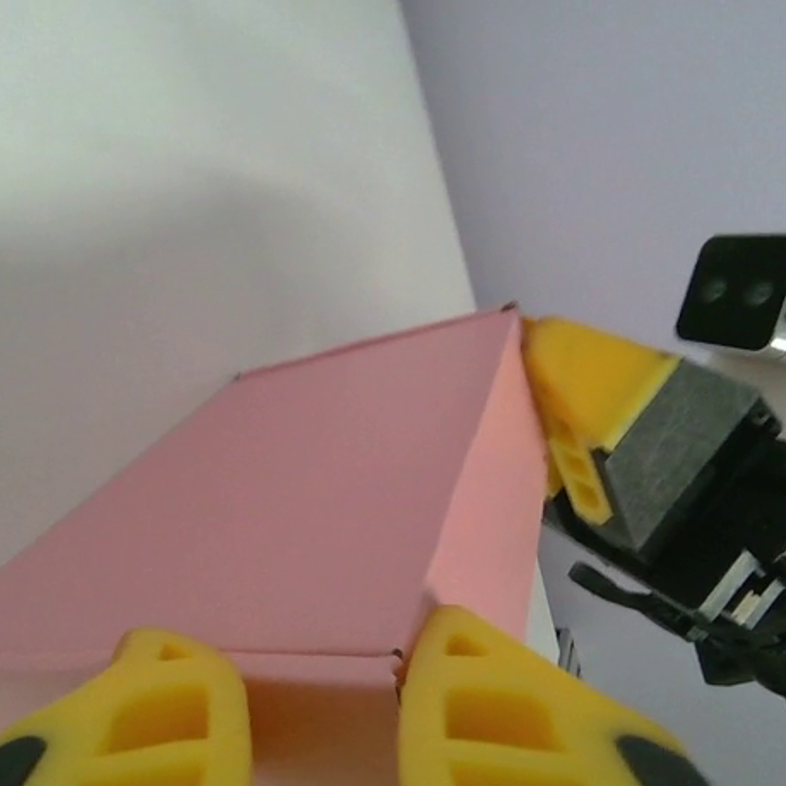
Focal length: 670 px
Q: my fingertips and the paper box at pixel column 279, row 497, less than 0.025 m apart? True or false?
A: false
